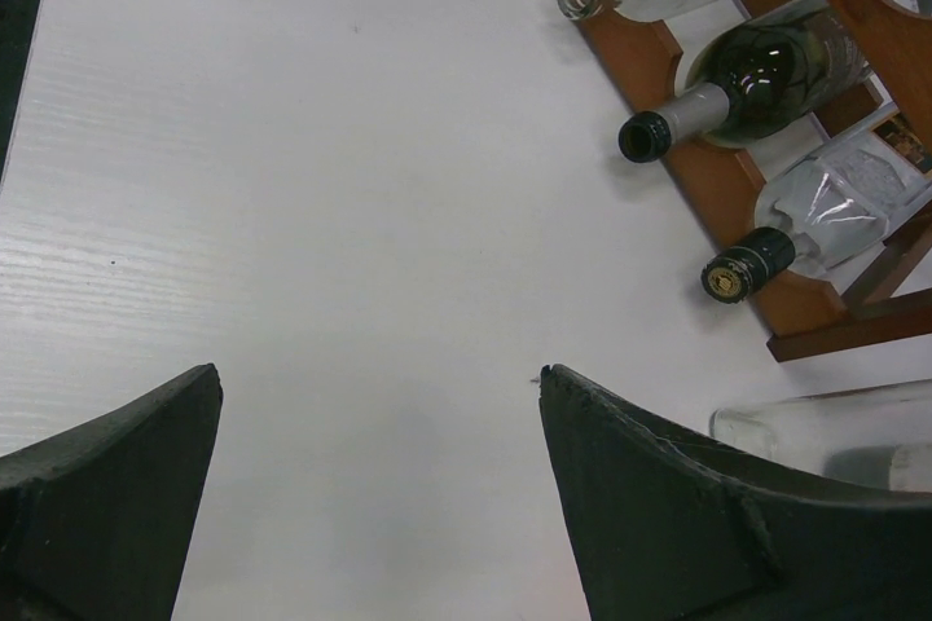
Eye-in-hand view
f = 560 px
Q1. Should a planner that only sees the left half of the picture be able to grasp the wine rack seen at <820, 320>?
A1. no

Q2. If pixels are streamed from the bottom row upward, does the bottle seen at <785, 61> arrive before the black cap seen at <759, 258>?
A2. no

